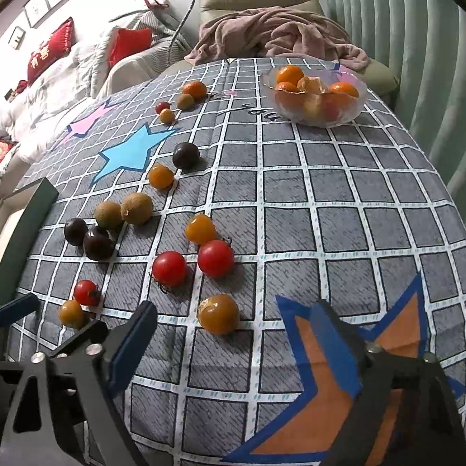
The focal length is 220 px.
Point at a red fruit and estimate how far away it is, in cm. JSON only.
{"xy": [86, 293], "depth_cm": 13.1}
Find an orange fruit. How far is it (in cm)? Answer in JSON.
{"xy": [289, 73], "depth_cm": 20.0}
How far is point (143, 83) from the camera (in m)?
0.449
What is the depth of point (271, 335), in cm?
11.5
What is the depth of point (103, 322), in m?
0.126
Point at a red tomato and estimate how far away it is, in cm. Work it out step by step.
Pixel: (215, 259)
Opposite edges: (215, 239), (215, 277)
Span in pixels = 277 - 239 = 38 px
True span ~ 2.2 cm
Depth = focal length * true span / span in pixels = 220 * 2.2 / 38 = 12.7 cm
